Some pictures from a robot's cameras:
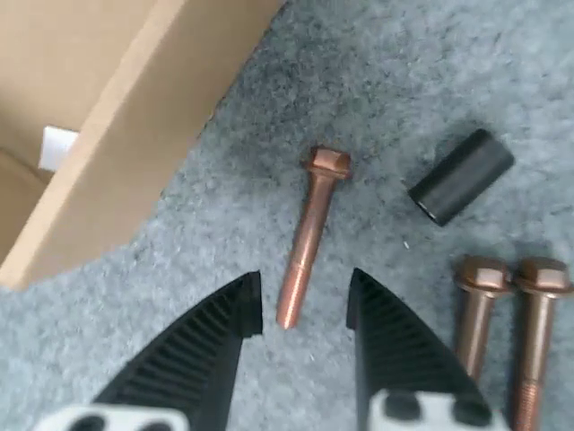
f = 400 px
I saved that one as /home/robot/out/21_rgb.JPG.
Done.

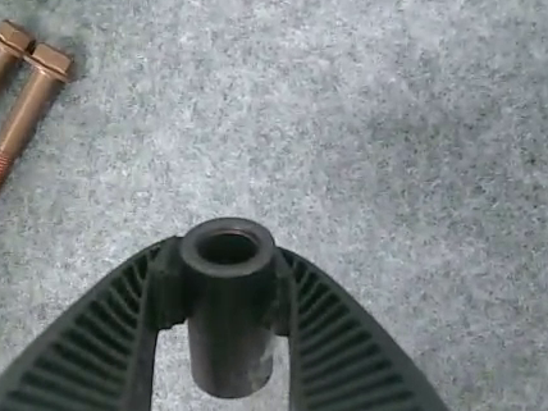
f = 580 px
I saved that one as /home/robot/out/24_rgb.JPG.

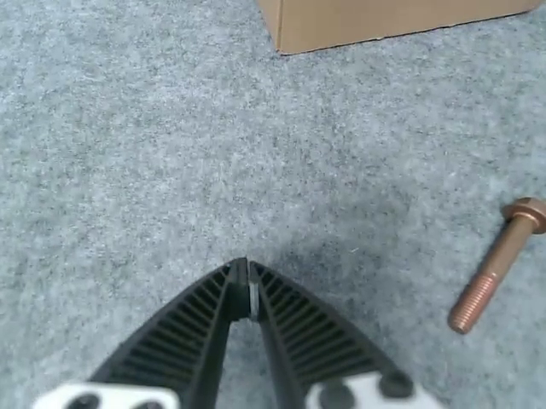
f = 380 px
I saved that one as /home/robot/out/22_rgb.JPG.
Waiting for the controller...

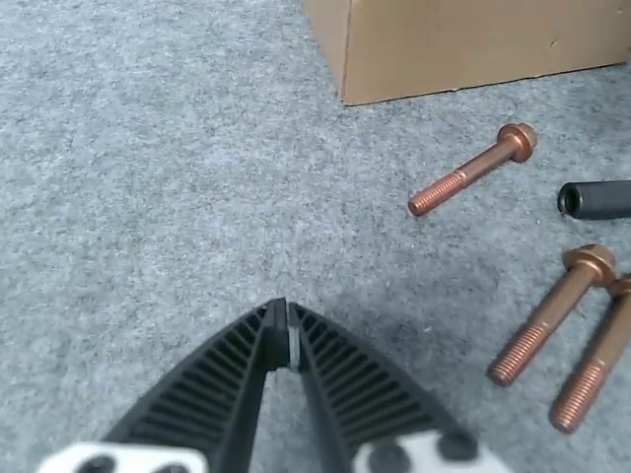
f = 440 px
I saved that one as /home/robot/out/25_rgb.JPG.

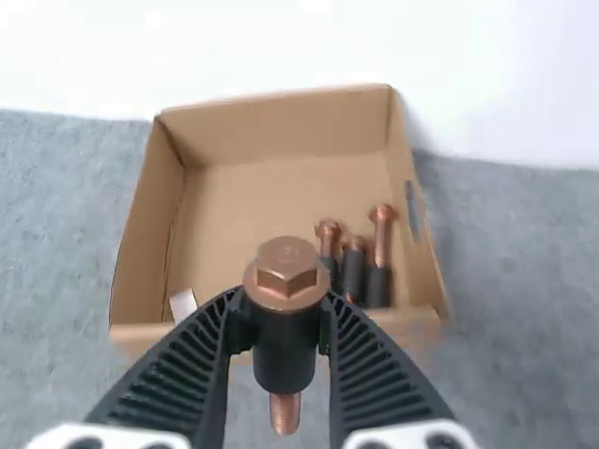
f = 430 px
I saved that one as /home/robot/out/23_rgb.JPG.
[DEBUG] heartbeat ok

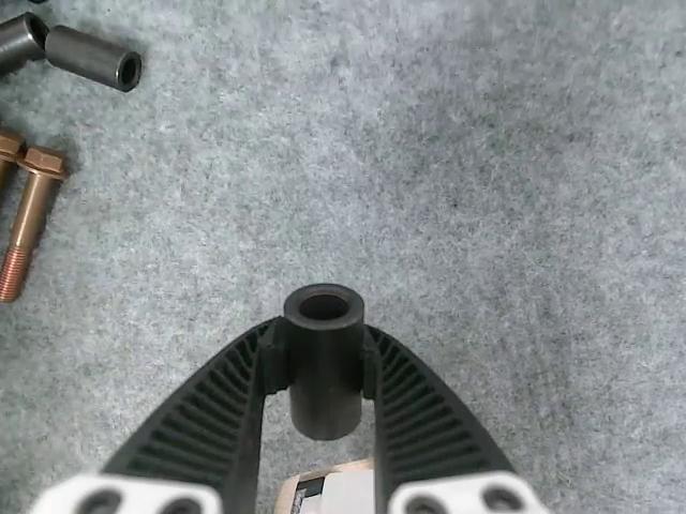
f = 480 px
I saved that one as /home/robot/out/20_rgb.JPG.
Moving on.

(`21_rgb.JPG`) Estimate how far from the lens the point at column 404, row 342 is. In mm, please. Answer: 92 millimetres
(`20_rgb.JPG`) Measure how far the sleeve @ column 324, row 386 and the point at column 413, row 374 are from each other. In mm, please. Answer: 26 millimetres
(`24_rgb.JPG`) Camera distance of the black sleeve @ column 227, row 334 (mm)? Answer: 122 millimetres
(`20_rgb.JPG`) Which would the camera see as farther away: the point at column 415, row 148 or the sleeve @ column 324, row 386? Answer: The point at column 415, row 148
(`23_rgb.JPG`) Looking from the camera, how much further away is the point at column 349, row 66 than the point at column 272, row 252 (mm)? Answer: 227 millimetres
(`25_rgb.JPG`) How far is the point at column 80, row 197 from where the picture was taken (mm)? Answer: 214 millimetres
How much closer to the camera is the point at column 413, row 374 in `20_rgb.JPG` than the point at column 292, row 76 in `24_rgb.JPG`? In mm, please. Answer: 108 millimetres
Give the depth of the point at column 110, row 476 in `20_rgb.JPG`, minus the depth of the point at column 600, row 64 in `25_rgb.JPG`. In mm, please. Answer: -191 millimetres
